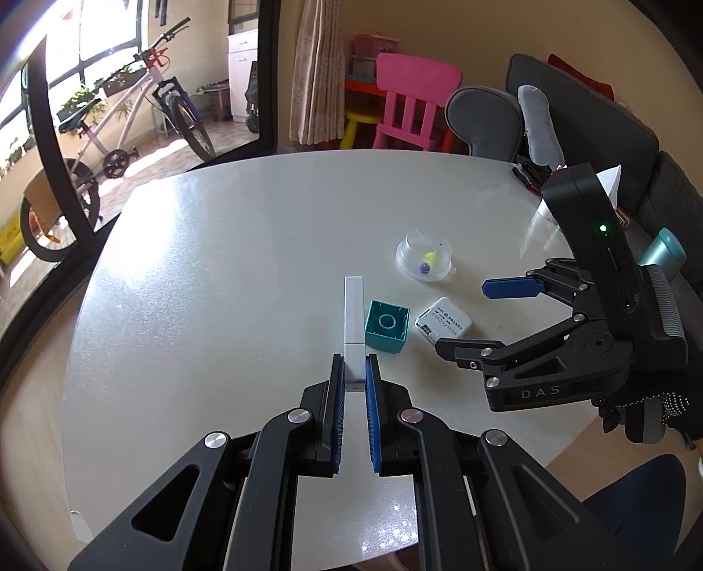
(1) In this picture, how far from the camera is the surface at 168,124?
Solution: 1591 millimeters
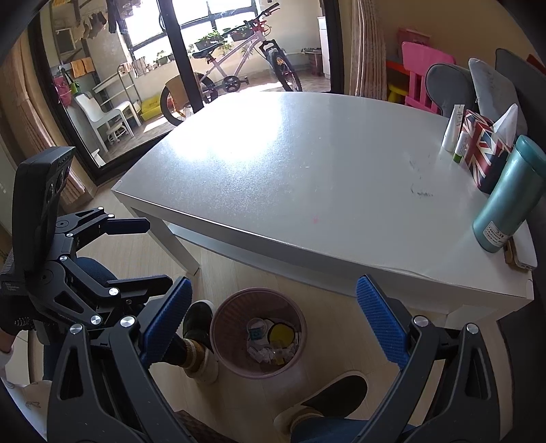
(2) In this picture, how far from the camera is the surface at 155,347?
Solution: 69 millimeters
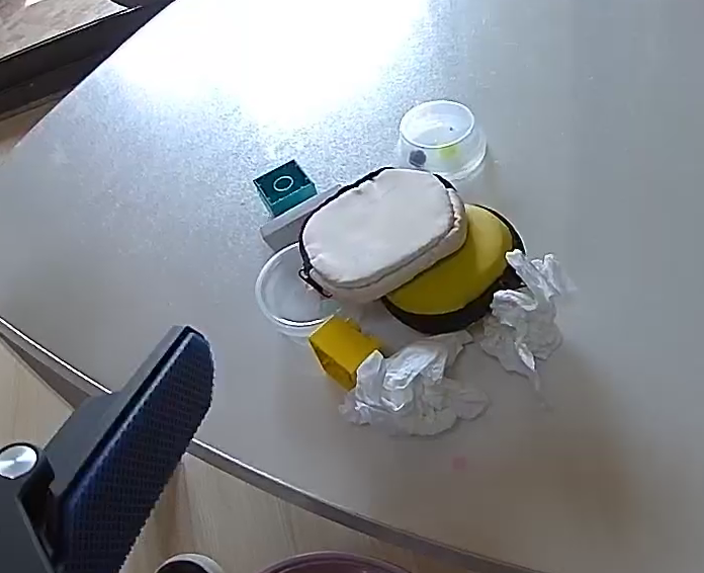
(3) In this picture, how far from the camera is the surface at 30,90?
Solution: 1506 millimeters
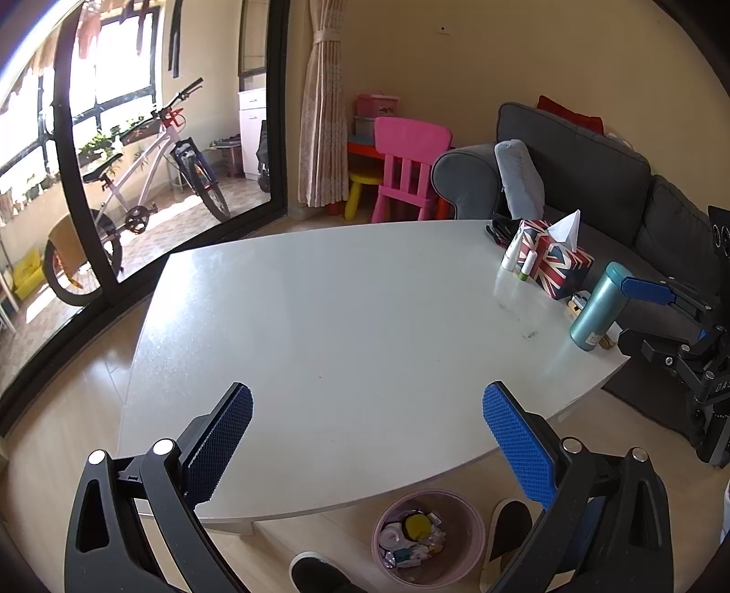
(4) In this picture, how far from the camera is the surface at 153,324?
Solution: 377 millimeters
